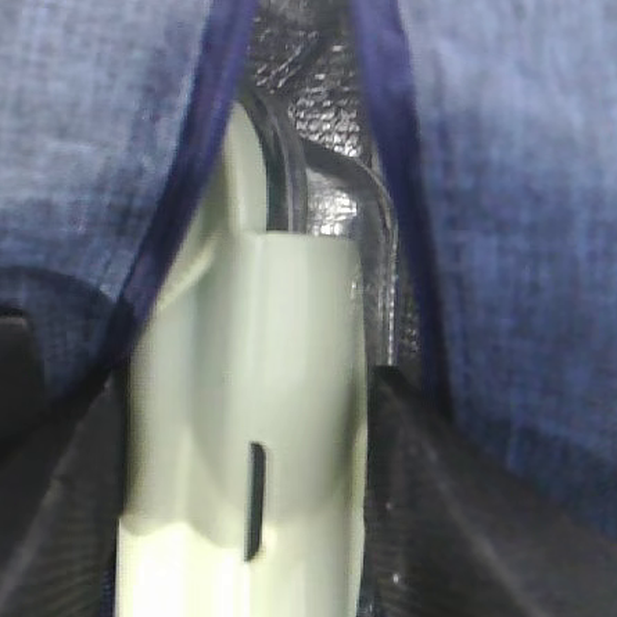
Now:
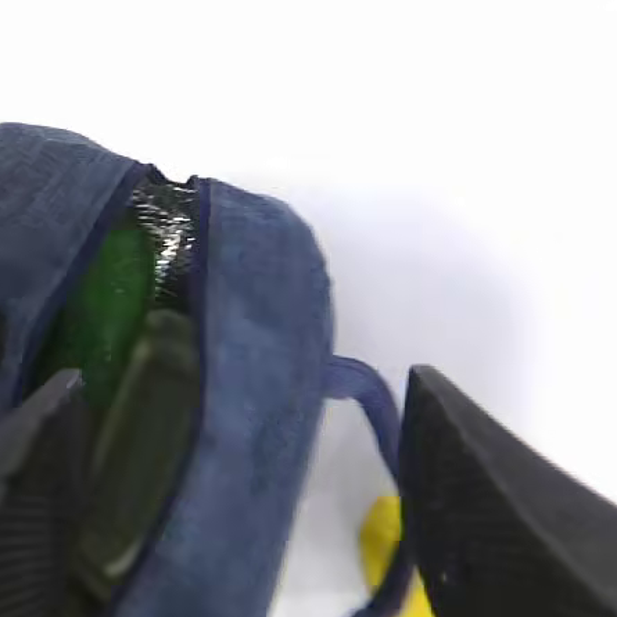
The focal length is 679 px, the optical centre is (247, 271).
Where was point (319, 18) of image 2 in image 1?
out of view
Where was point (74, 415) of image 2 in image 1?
on the gripper
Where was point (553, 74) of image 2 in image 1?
out of view
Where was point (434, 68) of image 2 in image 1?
out of view
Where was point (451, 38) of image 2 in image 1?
out of view
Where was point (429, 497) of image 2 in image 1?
on the gripper
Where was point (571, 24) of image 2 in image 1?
out of view
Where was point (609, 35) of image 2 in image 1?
out of view
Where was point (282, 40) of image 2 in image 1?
out of view
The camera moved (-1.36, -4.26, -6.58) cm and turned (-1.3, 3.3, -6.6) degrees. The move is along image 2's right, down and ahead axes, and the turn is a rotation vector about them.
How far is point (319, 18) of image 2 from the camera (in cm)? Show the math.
Same point in image 1: out of view, so can't triangulate
Depth by eye ≈ 39.5 cm
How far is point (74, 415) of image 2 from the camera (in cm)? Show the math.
Same point in image 1: it moves with the camera, so can't triangulate
Depth by eye ≈ 10.7 cm
